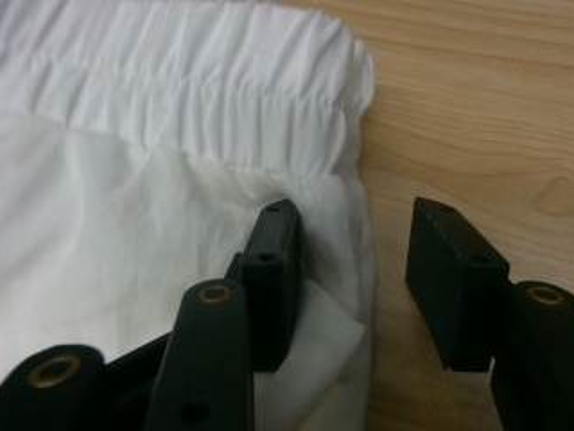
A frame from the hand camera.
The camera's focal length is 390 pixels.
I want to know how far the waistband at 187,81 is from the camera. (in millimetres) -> ~133 millimetres
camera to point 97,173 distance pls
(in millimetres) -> ~127 millimetres
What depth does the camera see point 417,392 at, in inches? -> ~3.8 inches
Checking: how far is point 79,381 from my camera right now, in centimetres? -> ~5.6 centimetres
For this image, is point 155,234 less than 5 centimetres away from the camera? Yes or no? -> no
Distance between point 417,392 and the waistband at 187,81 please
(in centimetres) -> ~11.7 centimetres
